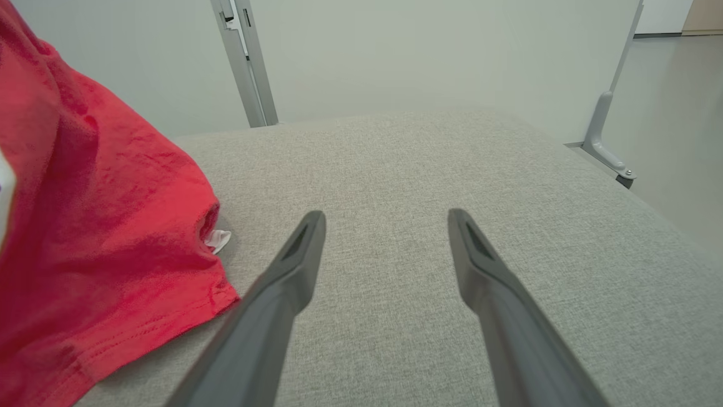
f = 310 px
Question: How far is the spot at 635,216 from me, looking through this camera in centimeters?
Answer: 25.5 centimetres

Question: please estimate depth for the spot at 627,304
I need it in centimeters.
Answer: 19.1 centimetres

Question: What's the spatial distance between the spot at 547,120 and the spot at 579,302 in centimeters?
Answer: 86.3 centimetres

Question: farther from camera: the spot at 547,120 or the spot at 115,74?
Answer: the spot at 547,120

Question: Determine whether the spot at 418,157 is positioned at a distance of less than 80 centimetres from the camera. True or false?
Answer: true

